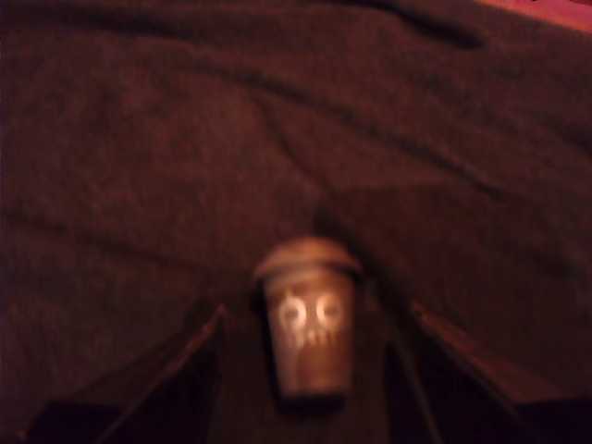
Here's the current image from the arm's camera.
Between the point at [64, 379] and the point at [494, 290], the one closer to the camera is the point at [64, 379].
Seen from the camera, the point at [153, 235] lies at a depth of 17 cm.
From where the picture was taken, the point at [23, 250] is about 16 cm away.
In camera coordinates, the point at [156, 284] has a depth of 16 cm.
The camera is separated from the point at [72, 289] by 15 cm.
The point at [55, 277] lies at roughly 16 cm from the camera.
